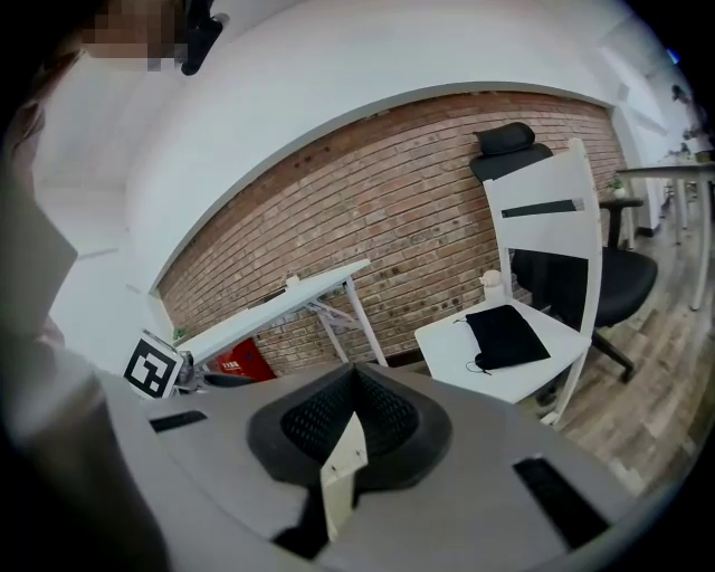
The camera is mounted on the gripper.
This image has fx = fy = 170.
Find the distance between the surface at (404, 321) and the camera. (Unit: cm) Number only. 91.8
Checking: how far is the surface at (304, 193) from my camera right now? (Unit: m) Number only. 0.826
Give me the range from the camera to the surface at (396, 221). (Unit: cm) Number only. 80.0
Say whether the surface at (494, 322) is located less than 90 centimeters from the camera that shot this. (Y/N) Y
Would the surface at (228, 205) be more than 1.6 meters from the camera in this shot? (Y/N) N
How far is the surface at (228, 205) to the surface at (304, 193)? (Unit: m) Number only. 0.581
